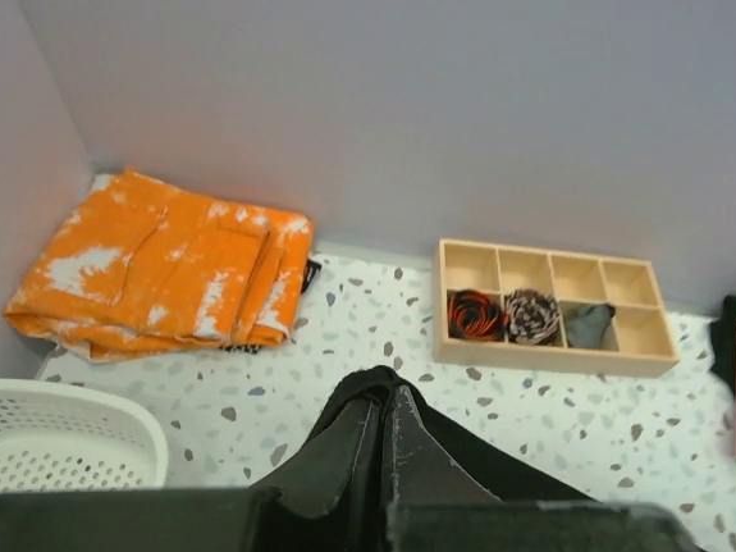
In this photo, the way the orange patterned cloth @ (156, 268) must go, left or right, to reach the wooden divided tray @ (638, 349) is right.
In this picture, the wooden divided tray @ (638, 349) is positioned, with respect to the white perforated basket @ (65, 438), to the right.
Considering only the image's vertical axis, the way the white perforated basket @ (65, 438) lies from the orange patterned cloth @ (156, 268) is down.
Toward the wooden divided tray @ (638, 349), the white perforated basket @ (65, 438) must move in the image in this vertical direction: up.
